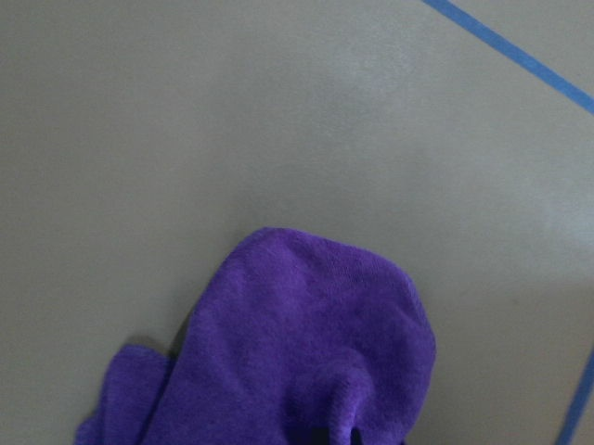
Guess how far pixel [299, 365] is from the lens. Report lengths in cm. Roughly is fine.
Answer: 20 centimeters
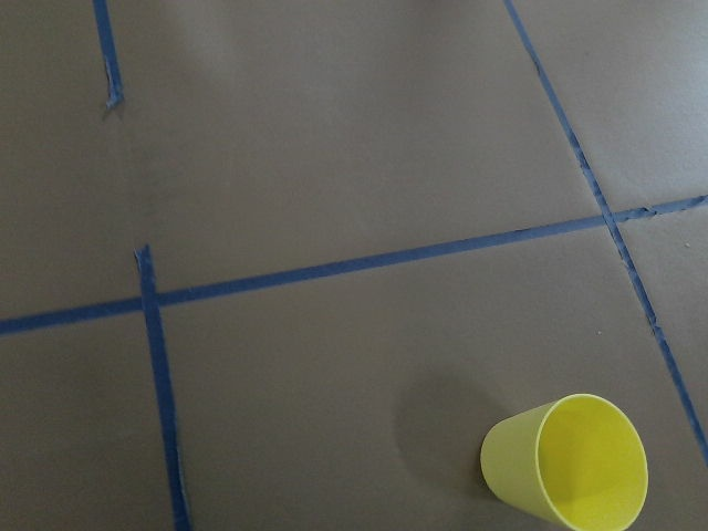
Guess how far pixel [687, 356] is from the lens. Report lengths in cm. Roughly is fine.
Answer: 45 centimeters
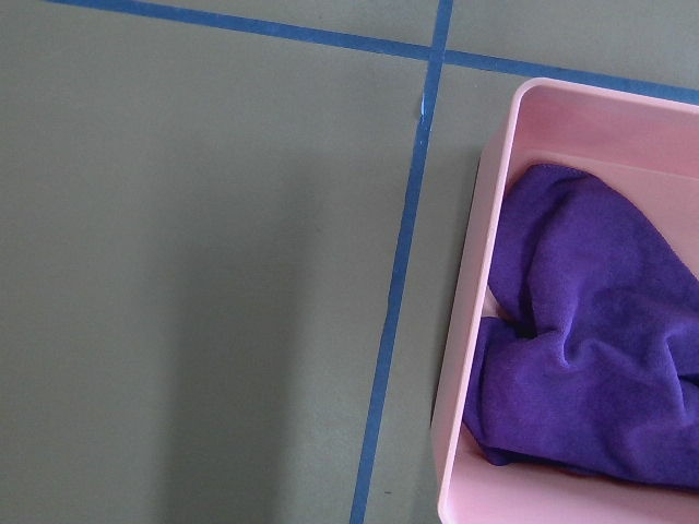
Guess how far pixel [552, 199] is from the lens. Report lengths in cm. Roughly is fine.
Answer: 35 centimeters
